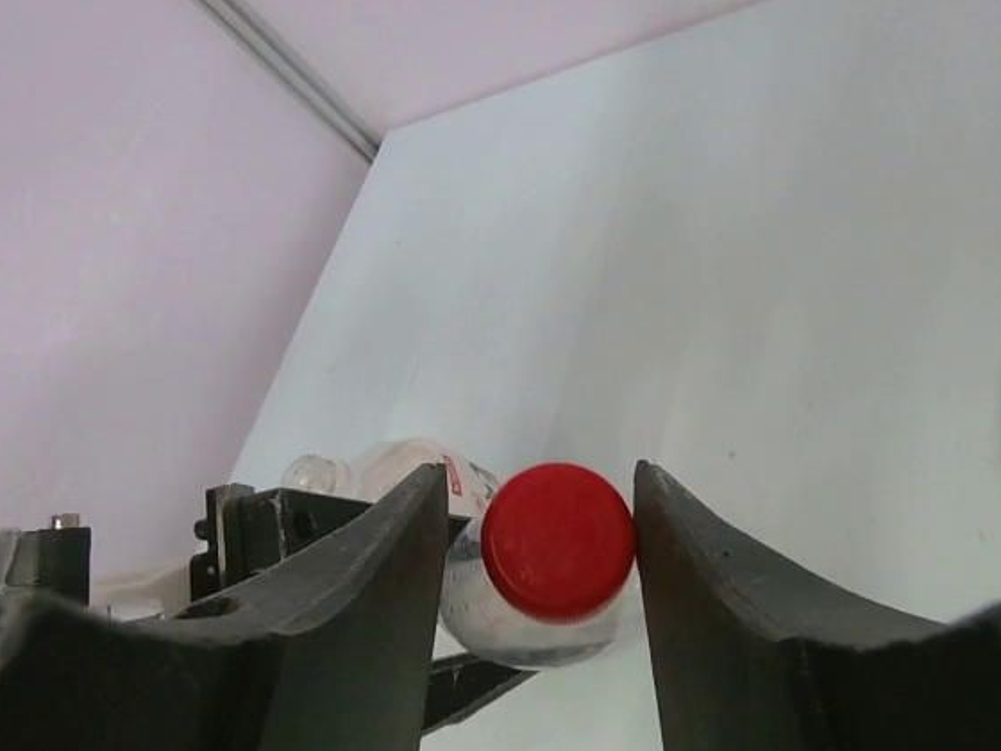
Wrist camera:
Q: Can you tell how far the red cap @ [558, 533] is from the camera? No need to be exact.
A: Looks like 13 cm.
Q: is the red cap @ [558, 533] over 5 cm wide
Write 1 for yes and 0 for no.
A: 0
